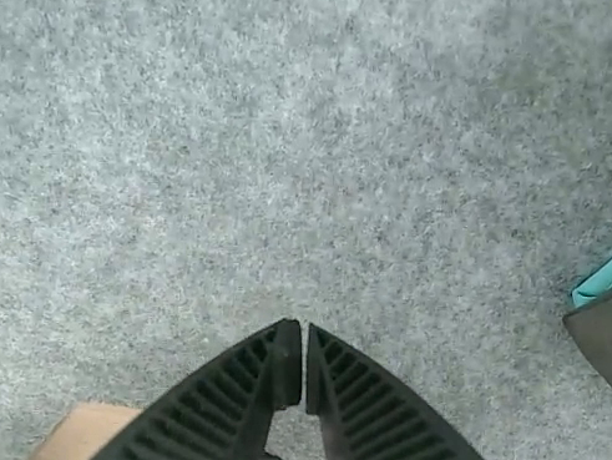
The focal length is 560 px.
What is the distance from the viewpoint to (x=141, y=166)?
0.228 m

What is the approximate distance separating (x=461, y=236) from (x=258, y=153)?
9.0 cm

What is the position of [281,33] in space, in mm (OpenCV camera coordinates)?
(-9, -73, 211)

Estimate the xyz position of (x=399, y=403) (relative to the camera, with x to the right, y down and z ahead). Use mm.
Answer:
(17, 32, 103)

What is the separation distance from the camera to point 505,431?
10.03 inches

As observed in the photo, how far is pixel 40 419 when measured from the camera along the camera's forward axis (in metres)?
0.260

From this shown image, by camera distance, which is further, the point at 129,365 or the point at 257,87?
the point at 129,365

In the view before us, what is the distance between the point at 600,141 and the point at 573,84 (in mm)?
26

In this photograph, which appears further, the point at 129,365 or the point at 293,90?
the point at 129,365

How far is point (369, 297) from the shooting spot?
0.239m

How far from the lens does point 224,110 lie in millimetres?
220

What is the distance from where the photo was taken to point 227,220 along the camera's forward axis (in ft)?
0.763

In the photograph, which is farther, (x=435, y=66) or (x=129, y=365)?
(x=129, y=365)

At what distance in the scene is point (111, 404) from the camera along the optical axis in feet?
0.849

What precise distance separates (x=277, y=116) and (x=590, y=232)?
138mm

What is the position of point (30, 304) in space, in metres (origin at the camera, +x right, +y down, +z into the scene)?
(-0.117, 0.032, 0.246)

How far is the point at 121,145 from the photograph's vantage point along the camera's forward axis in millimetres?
225

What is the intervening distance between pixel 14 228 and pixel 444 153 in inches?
6.94

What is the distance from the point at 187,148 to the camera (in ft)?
0.738

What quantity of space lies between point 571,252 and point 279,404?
0.162 m

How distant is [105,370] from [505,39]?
0.216 meters
